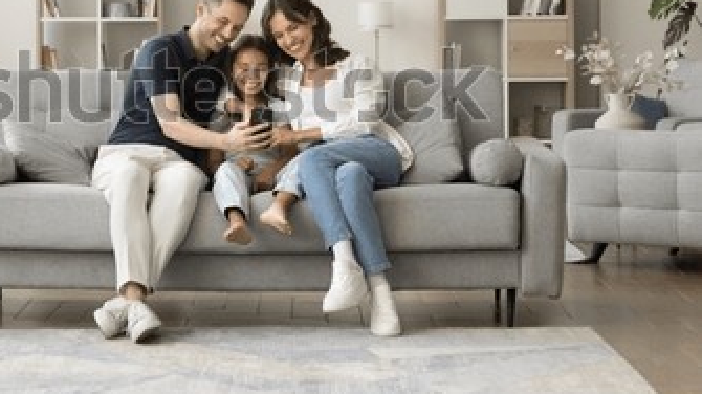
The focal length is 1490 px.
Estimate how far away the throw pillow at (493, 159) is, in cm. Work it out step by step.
Opposite edges: (468, 161), (524, 161)
Actual span ≈ 17.7 cm
Apparent span = 524 − 468 = 56 px
Depth = focal length × actual span ÷ apparent span = 1490 × 17.7 ÷ 56 = 470.9 cm
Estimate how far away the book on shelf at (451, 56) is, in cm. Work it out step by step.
Opposite edges: (452, 42), (452, 70)
Actual span ≈ 15.7 cm
Apparent span = 70 − 42 = 28 px
Depth = focal length × actual span ÷ apparent span = 1490 × 15.7 ÷ 28 = 835.5 cm
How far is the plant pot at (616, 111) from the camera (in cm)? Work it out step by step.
Opposite edges: (594, 122), (644, 122)
Actual span ≈ 21.6 cm
Apparent span = 644 − 594 = 50 px
Depth = focal length × actual span ÷ apparent span = 1490 × 21.6 ÷ 50 = 643.7 cm
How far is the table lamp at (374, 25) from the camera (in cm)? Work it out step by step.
Opposite edges: (375, 0), (375, 67)
Actual span ≈ 36.4 cm
Apparent span = 67 − 0 = 67 px
Depth = focal length × actual span ÷ apparent span = 1490 × 36.4 ÷ 67 = 809.5 cm
